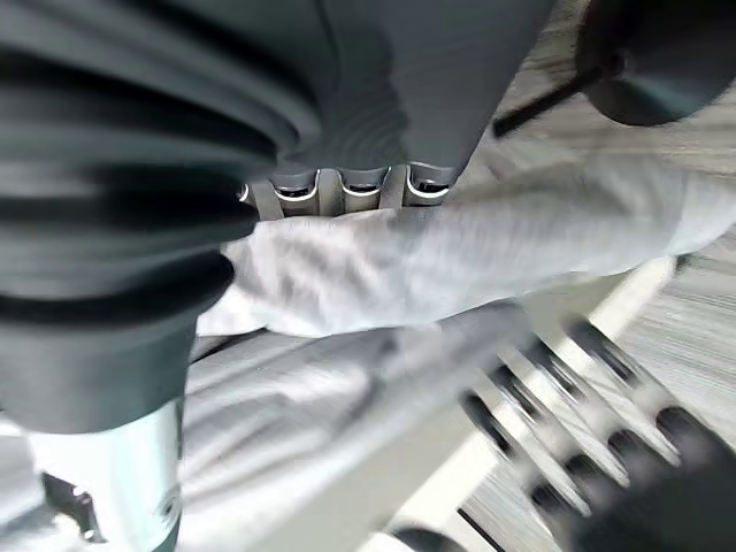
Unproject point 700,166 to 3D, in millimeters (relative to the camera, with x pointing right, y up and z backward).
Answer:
(604, 219, -620)

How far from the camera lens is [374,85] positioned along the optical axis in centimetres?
6.1

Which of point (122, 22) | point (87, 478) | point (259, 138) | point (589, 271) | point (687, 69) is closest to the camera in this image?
point (122, 22)

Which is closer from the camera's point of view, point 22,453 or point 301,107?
point 301,107

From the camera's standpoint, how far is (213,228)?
0.204 ft

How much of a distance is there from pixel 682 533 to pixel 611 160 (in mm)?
154

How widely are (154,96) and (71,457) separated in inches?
3.04

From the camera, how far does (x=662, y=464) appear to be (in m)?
0.141

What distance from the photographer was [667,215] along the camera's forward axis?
164 millimetres

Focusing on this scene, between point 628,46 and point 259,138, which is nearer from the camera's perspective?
point 259,138

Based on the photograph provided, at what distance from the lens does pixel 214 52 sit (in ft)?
0.155

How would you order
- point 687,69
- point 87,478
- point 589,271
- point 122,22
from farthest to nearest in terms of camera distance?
point 687,69, point 589,271, point 87,478, point 122,22

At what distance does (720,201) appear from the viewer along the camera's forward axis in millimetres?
162

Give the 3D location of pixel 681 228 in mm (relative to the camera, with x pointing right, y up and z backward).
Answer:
(151, 30, -165)

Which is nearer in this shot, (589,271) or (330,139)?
(330,139)

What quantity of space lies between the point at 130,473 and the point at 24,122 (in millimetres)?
85

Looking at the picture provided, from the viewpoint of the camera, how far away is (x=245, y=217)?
0.070 meters

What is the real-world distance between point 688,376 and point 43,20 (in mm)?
1123

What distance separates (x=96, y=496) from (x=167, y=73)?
0.099m

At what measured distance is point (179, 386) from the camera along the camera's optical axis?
87 millimetres

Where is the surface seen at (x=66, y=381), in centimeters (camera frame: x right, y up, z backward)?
(-4.7, -1.5, -6.0)

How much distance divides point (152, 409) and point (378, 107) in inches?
3.14

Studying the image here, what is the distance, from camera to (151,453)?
9.3 cm
